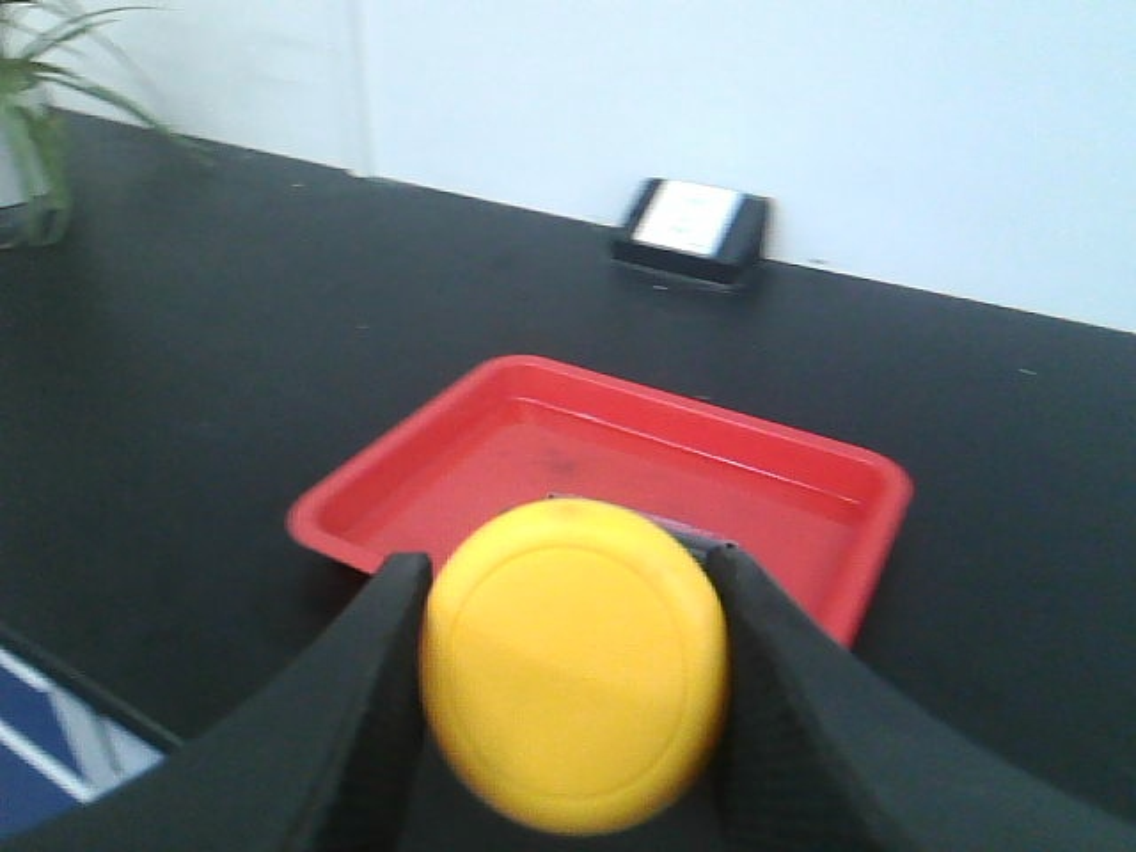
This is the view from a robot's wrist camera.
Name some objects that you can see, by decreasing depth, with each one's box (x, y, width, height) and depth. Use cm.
1. black electronic device: [612, 179, 158, 109]; 91.7 cm
2. red tray: [289, 355, 623, 289]; 59.0 cm

